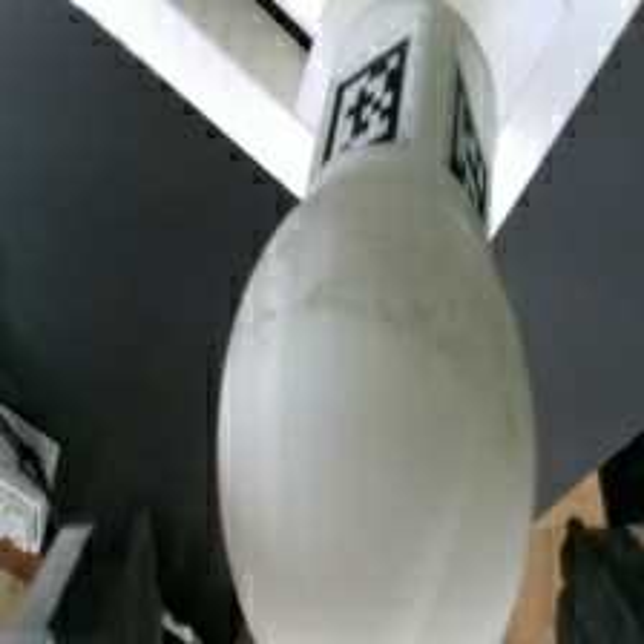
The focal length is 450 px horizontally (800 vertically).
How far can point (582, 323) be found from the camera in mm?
246

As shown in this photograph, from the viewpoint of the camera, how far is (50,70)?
22.8 centimetres

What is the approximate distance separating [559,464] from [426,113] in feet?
0.83

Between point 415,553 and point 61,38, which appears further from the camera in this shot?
point 61,38

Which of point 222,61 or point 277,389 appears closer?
point 277,389

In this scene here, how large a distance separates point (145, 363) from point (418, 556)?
11.42 inches

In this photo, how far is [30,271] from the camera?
0.30m

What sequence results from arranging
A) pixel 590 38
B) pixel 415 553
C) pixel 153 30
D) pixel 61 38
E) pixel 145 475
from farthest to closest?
pixel 145 475
pixel 61 38
pixel 153 30
pixel 590 38
pixel 415 553

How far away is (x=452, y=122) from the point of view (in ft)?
0.33

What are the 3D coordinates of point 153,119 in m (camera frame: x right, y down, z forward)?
(-0.088, -0.057, 0.232)

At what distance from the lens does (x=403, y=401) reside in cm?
6.7

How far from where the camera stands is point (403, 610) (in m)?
0.07

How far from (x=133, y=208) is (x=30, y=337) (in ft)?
0.43

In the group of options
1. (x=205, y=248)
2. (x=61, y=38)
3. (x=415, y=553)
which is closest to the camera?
(x=415, y=553)

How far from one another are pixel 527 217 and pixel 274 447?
189 millimetres

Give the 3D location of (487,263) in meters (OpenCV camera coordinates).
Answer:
(0.029, -0.005, 0.083)

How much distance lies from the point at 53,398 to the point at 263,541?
0.35 meters

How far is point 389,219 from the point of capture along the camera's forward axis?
7.6cm

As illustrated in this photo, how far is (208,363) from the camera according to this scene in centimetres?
30.9

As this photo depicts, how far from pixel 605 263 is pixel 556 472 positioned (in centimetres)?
10.6

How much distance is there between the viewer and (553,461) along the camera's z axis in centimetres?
29.7

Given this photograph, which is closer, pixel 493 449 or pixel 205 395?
pixel 493 449

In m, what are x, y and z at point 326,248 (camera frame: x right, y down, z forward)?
(0.000, -0.006, 0.074)
